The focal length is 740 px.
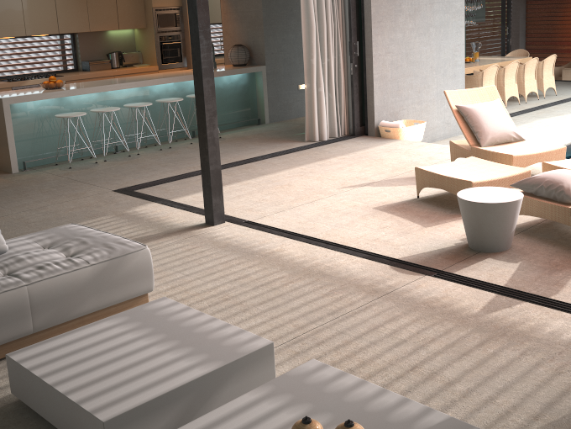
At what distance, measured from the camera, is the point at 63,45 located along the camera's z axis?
12.0 m

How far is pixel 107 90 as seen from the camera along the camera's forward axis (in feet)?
31.4

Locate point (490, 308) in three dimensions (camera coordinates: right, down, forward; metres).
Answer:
(1.21, 0.55, 4.37)

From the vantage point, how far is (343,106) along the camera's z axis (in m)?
10.0

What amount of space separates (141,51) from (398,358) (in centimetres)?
997

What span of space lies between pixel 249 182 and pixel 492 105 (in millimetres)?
2734

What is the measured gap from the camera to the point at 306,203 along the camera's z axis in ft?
22.7

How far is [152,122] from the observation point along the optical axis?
977 centimetres

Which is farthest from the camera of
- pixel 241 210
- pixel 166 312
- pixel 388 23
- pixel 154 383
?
pixel 388 23

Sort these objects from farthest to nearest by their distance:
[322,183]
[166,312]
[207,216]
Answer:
[322,183] > [207,216] > [166,312]

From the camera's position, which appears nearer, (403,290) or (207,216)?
(403,290)

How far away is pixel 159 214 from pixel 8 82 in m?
5.31

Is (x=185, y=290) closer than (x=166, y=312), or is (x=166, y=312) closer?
(x=166, y=312)

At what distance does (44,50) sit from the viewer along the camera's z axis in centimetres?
1183

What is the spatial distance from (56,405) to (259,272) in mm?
2118

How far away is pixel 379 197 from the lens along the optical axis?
6997 mm

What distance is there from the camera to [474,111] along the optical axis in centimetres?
775

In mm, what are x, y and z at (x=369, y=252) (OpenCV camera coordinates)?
(614, 278, 5451)

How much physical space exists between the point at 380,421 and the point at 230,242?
3173 mm

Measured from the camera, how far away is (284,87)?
38.3ft

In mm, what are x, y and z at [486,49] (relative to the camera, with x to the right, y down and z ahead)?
(5121, -4197, 18524)

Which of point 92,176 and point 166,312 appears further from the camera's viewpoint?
point 92,176

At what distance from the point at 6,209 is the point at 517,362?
5292 mm
